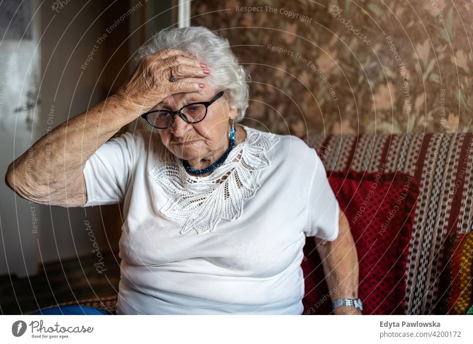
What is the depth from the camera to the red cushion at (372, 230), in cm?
109.9
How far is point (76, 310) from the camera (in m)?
0.914
